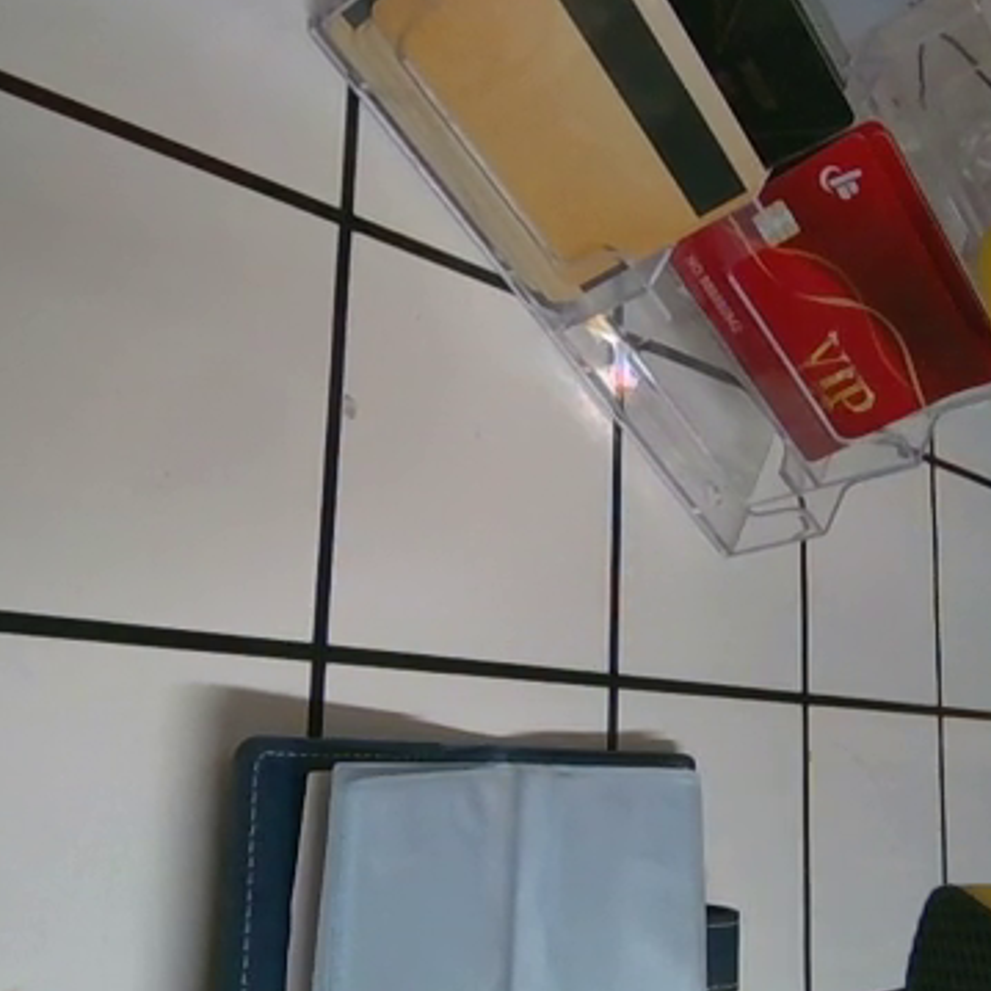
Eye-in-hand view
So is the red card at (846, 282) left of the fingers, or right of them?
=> right
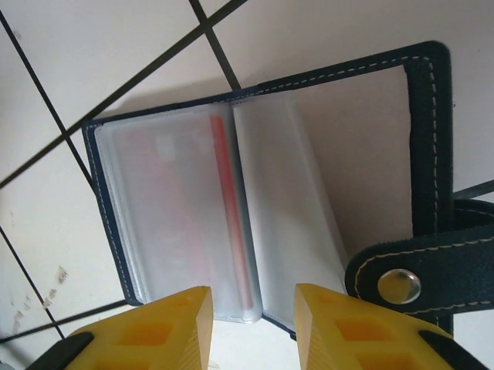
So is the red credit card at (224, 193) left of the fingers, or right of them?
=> left
